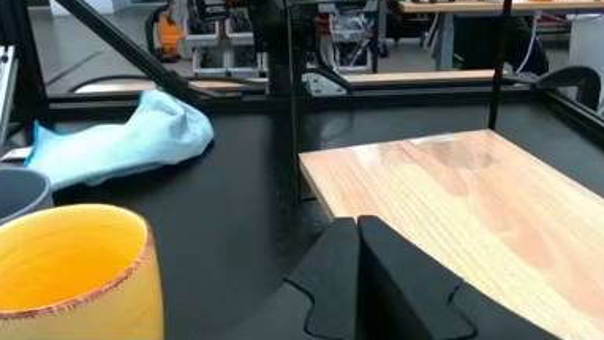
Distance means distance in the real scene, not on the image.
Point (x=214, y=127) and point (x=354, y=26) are 154.5 centimeters apart.
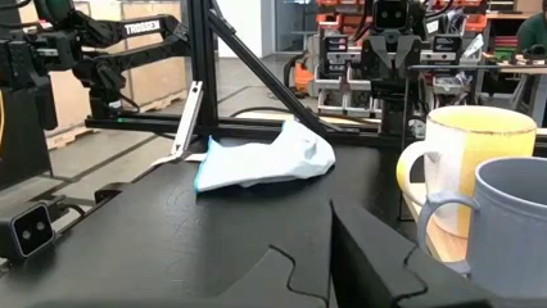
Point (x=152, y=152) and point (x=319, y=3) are 173.7 centimeters apart.
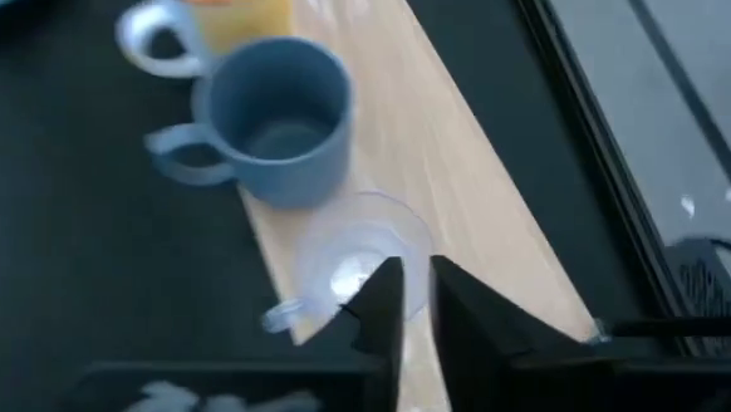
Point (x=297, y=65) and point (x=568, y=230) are 27.5 centimeters apart.
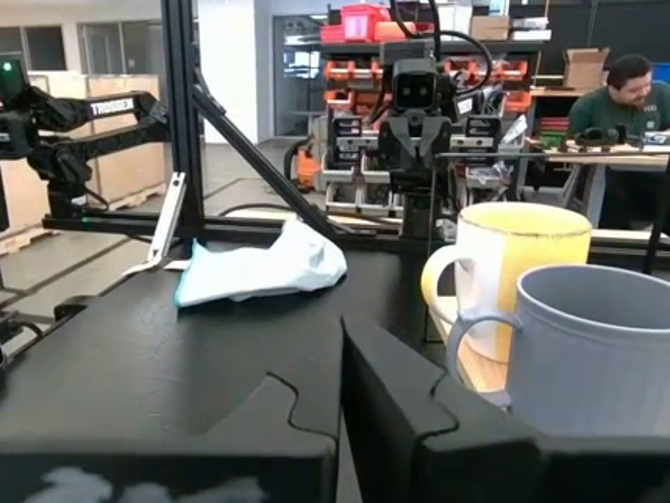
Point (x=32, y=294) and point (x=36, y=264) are 46.2 centimeters apart.
